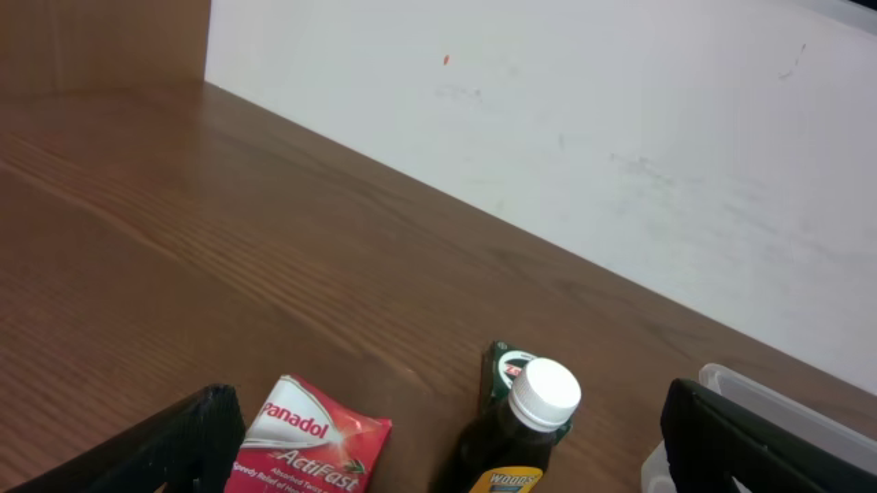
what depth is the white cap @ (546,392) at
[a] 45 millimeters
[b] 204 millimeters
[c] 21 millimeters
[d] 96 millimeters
[b]

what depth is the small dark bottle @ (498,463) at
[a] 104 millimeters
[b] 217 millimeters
[b]

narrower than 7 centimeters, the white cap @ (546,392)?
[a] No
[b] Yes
[b]

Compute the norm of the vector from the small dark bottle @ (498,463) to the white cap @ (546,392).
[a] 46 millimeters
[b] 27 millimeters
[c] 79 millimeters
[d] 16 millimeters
[a]

